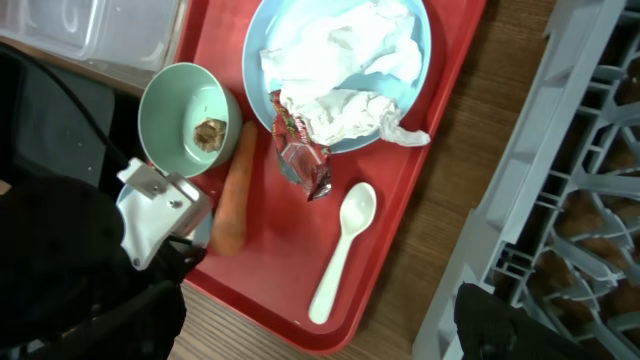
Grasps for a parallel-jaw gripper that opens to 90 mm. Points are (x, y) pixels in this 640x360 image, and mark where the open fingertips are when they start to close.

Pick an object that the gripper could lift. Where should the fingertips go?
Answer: [[325, 247], [358, 263]]

